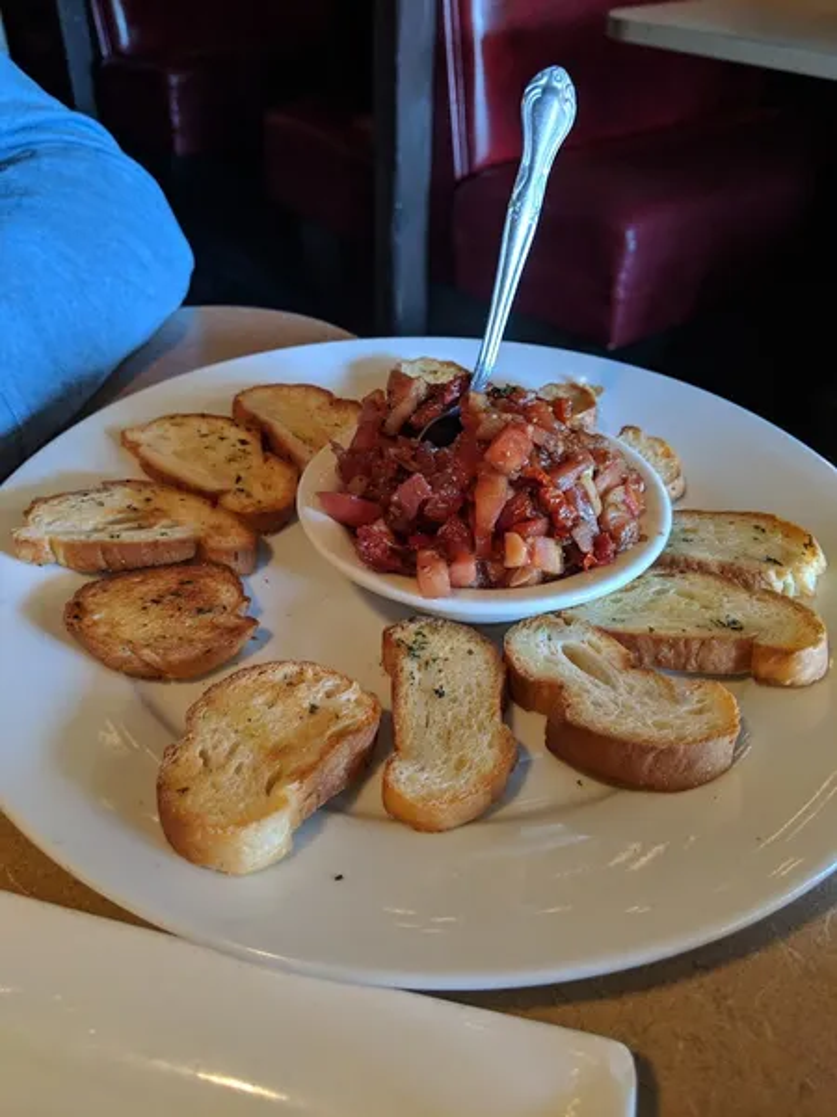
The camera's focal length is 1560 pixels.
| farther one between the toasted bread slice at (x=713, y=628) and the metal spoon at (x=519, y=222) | the metal spoon |
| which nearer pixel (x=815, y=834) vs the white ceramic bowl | pixel (x=815, y=834) |
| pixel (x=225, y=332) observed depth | 67.5 centimetres |
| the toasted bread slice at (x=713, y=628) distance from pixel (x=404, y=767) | 10.8 centimetres |
